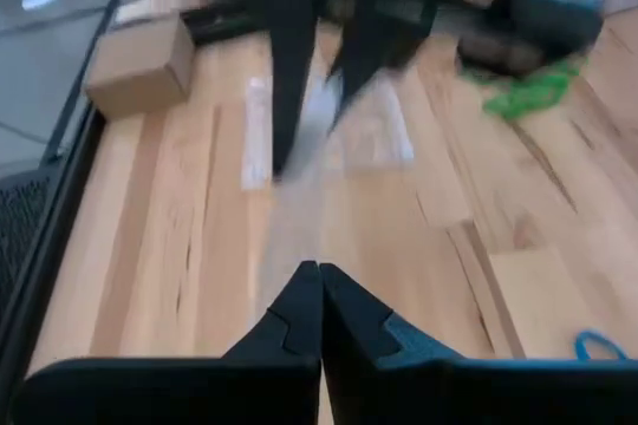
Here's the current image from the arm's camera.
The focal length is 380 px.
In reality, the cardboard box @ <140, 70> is 12.6 cm wide.
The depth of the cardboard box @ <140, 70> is 41.1 cm.
